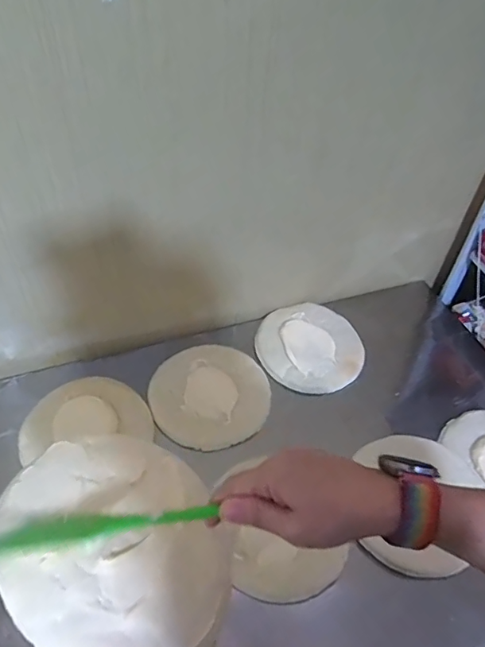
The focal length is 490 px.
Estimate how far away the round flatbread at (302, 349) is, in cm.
89.7
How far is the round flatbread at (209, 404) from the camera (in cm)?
82.7
